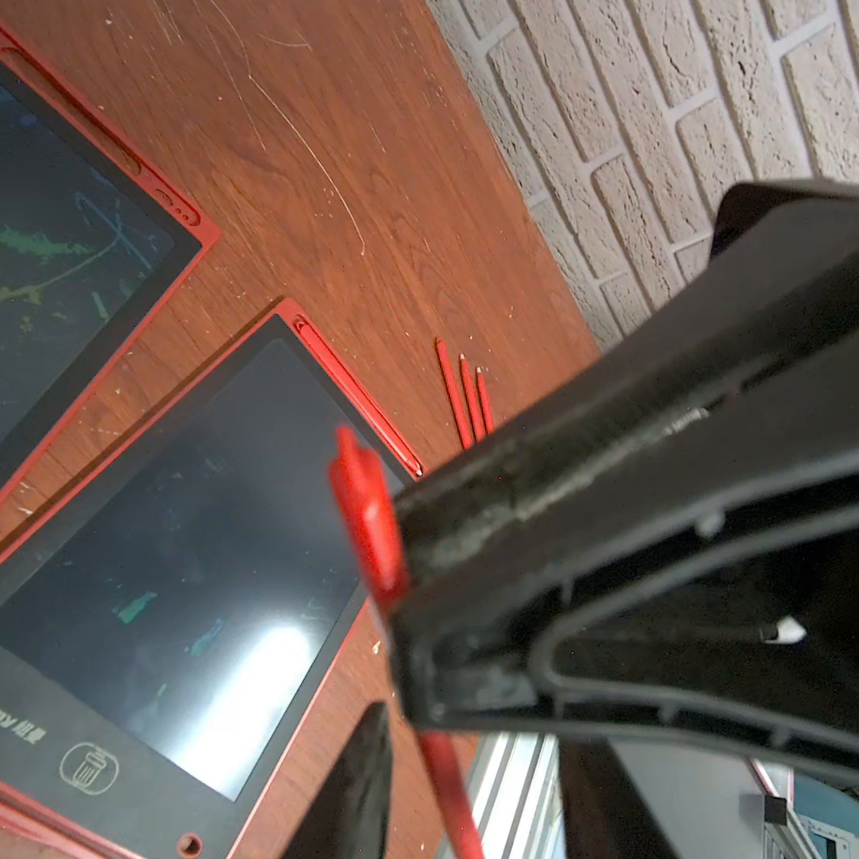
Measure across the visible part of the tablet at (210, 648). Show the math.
Real span ≈ 14.1 cm
Edges: (66, 493), (290, 735)
Span in pixels = √((290 − 66)² + (735 − 493)²) = 330 px
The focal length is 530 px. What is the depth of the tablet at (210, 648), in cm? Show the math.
Distance from the camera = focal length × real span / span in pixels = 530 × 14.1 / 330 = 22.6 cm
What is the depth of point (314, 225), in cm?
33.2
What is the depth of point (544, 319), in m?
0.532
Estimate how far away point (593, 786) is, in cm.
7.2
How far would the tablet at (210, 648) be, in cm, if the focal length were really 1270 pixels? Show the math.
Distance from the camera = focal length × real span / span in pixels = 1270 × 14.1 / 330 = 54.3 cm
